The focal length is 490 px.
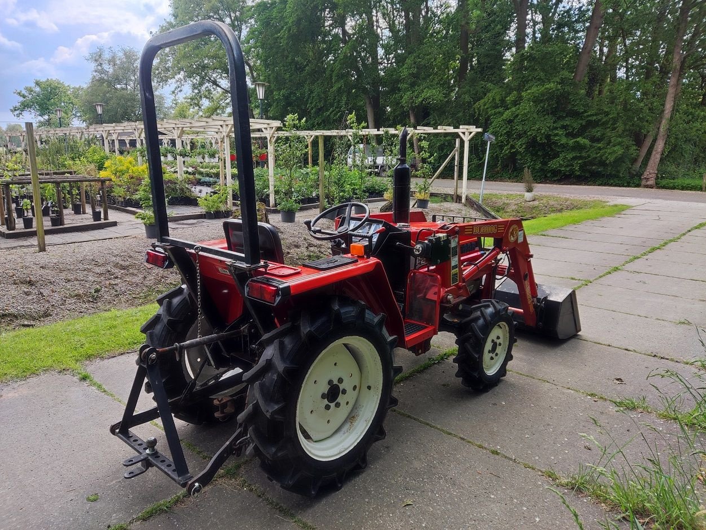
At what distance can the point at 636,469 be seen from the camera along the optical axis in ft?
8.45

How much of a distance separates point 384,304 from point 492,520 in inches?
47.4

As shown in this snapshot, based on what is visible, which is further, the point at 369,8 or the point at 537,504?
the point at 369,8

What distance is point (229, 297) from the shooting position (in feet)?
9.07

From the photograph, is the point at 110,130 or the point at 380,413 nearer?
the point at 380,413

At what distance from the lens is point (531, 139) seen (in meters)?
26.5

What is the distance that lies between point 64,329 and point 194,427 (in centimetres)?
222

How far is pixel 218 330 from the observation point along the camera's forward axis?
109 inches

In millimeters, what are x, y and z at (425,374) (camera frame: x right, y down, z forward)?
(559, 841, 3768)

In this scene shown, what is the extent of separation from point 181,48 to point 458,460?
36697mm

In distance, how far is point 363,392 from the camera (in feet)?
8.69

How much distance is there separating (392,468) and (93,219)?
34.4 feet

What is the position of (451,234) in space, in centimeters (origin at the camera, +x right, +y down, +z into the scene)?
(66, -20, 328)

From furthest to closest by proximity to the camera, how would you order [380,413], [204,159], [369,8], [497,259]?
[369,8] → [204,159] → [497,259] → [380,413]

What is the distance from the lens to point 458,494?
2395 millimetres

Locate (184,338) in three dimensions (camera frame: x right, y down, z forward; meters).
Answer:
(-0.94, 0.41, 2.73)

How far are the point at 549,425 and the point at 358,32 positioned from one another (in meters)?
32.7

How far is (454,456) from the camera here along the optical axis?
8.89ft

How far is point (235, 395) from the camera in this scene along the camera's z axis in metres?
2.79

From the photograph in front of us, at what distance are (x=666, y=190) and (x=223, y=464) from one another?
23311 mm

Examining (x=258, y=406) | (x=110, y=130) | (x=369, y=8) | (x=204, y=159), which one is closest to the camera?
(x=258, y=406)

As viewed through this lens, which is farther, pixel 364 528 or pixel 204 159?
pixel 204 159

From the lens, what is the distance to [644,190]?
20.7m
